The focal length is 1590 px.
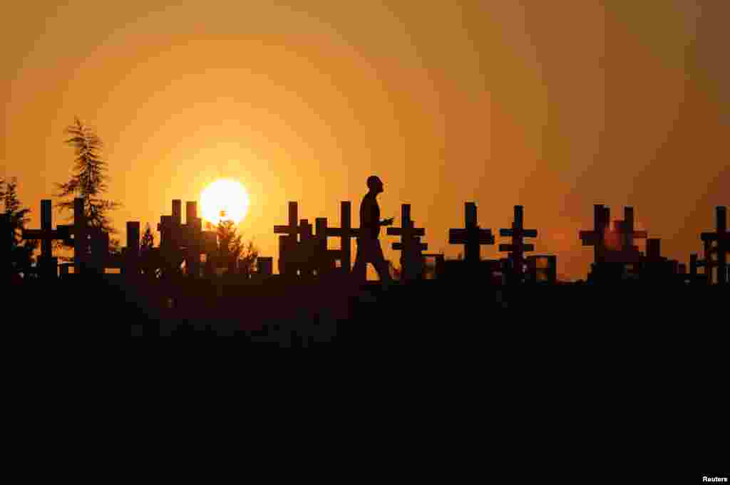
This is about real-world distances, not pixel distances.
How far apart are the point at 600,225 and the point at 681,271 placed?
701 centimetres

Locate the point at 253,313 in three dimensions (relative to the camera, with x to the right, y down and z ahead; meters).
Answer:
(-2.25, 1.44, 32.12)

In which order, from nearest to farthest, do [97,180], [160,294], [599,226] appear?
[160,294] < [599,226] < [97,180]

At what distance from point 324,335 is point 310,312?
0.65 m

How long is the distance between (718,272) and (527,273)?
560 cm

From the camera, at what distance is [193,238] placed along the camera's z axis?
108 feet

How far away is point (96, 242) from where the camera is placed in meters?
32.0

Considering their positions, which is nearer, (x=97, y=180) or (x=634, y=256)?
(x=634, y=256)

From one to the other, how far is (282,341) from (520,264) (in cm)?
941

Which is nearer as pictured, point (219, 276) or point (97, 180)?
point (219, 276)

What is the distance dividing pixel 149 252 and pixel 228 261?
2.95 m

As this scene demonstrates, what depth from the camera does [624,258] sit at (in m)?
37.8

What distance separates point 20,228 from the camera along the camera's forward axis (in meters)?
42.5

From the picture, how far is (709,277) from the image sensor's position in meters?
43.5

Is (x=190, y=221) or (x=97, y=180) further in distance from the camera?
(x=97, y=180)

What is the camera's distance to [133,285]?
103 feet

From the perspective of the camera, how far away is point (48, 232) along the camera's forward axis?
3481cm

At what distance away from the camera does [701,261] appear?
147 ft

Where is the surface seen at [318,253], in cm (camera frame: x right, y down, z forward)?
(-105, 24, 3578)

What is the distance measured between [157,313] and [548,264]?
1272 cm

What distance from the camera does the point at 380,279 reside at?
109 feet

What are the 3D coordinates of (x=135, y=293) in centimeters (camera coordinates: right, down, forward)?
(-453, 100, 3147)

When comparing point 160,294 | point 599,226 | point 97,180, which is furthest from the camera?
point 97,180
